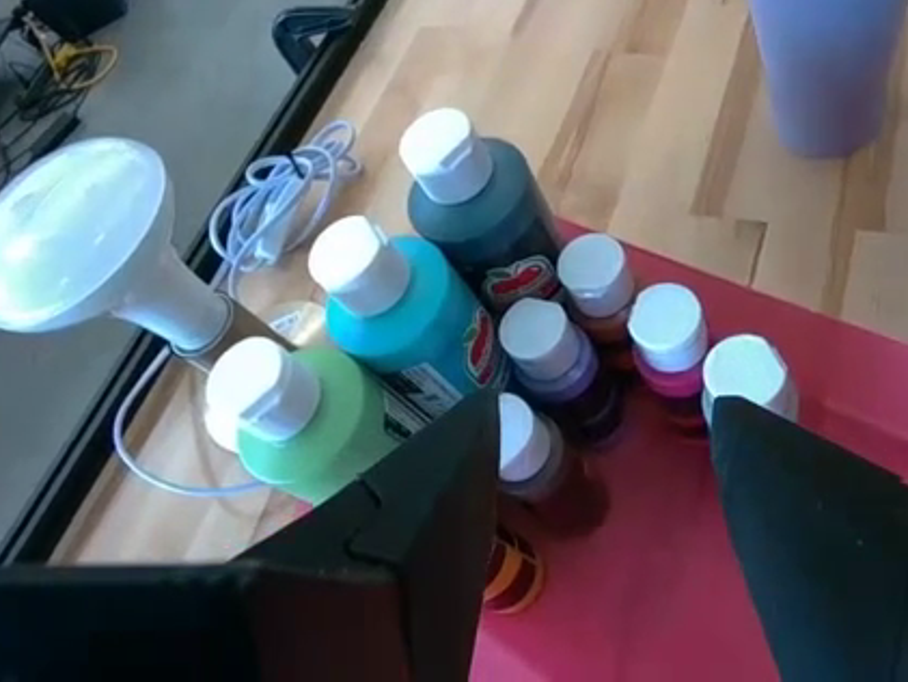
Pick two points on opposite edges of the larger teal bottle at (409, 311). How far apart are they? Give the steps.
True span ≈ 4.5 cm
Edges: (354, 356), (457, 274)
Apparent span = √((457 - 354)² + (356 - 274)²) = 132 px
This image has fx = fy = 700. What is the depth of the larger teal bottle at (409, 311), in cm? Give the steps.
Distance from the camera = focal length × true span / apparent span = 700 × 4.5 / 132 = 23.9 cm
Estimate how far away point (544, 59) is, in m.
0.50
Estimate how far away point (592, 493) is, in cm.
31.9
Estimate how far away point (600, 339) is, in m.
0.29
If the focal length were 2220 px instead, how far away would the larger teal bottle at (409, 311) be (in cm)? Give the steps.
Distance from the camera = focal length × true span / apparent span = 2220 × 4.5 / 132 = 75.7 cm
